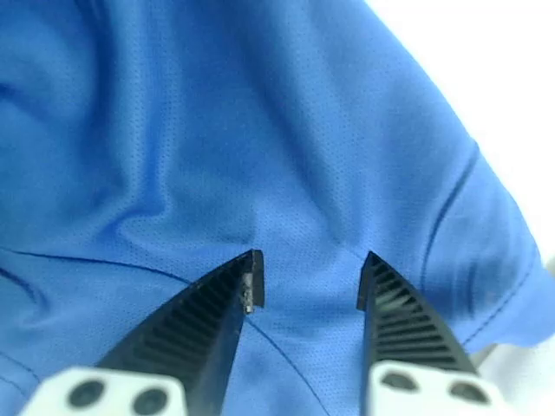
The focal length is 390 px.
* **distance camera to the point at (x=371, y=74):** 119 mm
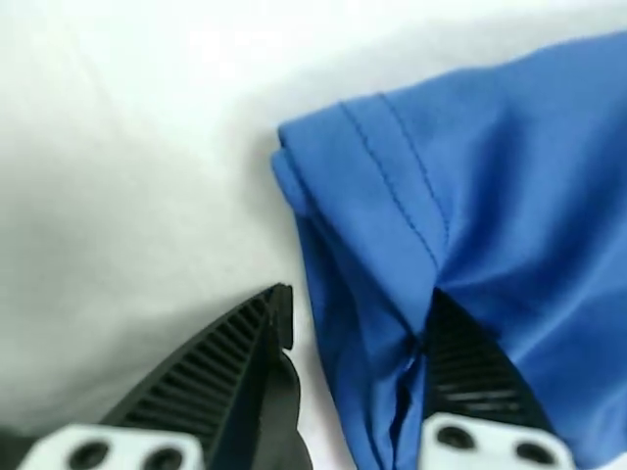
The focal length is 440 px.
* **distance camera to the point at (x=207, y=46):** 95 mm
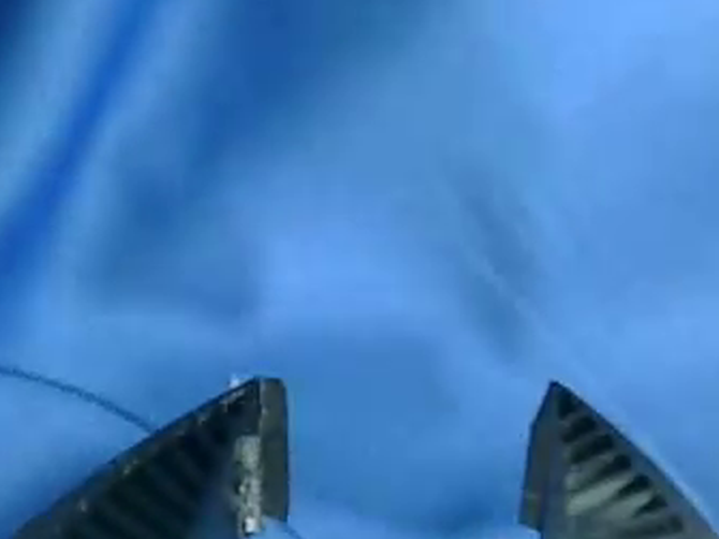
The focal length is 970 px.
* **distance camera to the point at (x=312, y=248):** 137 mm
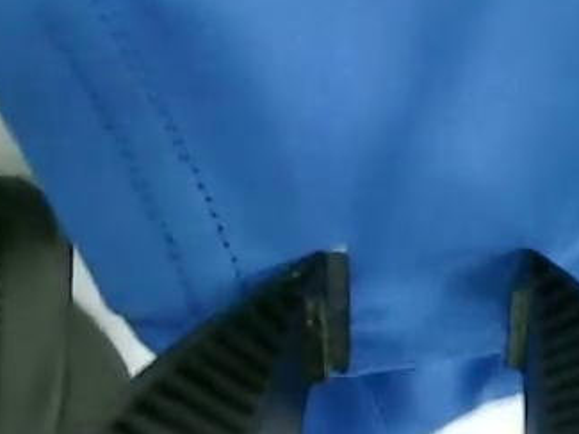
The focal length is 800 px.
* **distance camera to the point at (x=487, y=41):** 120 mm
